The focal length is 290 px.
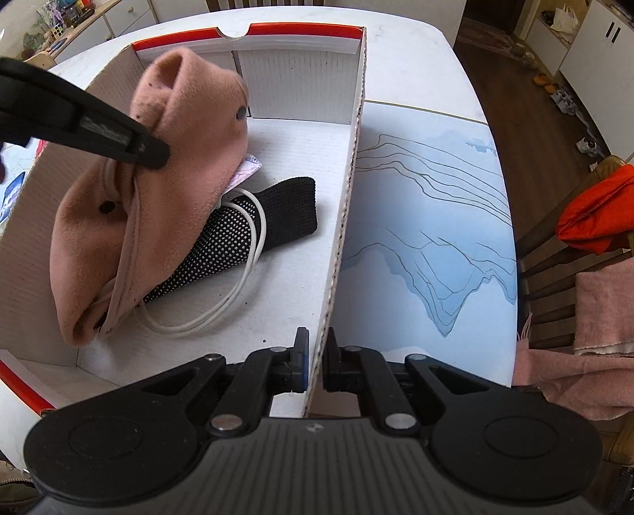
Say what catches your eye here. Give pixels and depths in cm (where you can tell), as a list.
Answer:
- white cord (238,277)
- black dotted sock (224,239): 17.7 cm

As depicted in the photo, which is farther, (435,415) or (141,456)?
(435,415)

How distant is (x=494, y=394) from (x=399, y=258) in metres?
0.133

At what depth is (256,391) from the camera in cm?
7.1

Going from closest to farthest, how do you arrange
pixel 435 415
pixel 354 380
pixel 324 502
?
pixel 324 502
pixel 435 415
pixel 354 380

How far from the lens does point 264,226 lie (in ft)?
0.582

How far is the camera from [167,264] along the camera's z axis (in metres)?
0.162

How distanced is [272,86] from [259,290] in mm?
159

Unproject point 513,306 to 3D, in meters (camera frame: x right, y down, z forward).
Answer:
(0.140, 0.015, 0.180)

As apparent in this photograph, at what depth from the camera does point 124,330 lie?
17.1 centimetres

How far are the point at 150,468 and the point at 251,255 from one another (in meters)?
0.146

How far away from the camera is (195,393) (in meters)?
0.066

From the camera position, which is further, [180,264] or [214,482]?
[180,264]

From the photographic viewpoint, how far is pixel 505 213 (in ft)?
0.685

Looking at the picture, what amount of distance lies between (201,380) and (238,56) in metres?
0.215

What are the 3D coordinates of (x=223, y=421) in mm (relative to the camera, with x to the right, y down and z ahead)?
(-21, 30, 57)

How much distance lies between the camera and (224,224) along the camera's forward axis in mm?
177

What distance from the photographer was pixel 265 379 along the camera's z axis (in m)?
0.080
